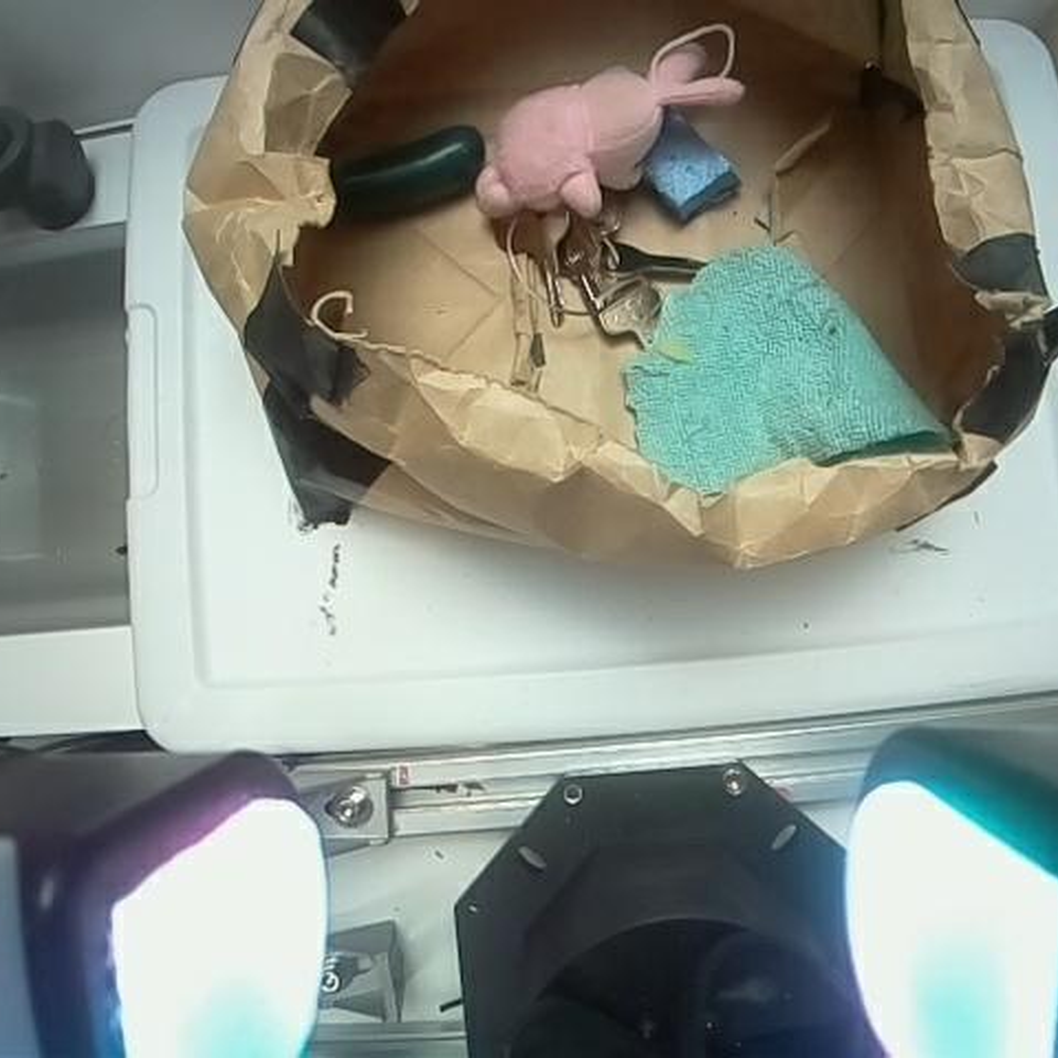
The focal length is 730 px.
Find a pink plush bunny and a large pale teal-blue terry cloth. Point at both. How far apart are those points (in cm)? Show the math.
Pink plush bunny: at (589, 135), depth ≈ 25.9 cm
Large pale teal-blue terry cloth: at (776, 364), depth ≈ 28.3 cm
Offset in the image plane ≈ 10.8 cm
Depth offset = 28.3 − 25.9 = 2.4 cm
Total distance = √(offset in the image plane² + depth offset²) = √(10.8² + 2.4²) = 11.1 cm
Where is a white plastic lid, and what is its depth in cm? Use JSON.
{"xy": [558, 638], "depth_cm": 28.9}
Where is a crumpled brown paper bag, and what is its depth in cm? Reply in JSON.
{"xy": [534, 450], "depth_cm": 19.2}
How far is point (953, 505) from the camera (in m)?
0.290
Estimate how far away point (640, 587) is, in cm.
29.0
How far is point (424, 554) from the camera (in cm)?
29.2
